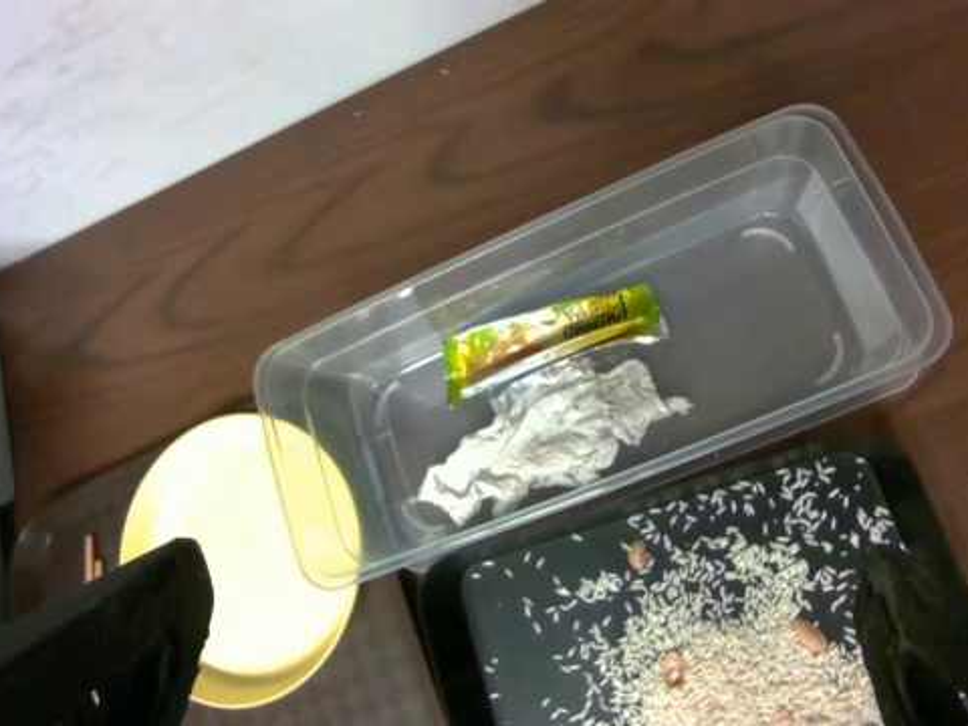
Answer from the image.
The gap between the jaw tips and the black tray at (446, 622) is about 332 mm.
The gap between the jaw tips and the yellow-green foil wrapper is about 306 mm.
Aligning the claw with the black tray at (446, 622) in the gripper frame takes 49 mm to the left and 240 mm down.
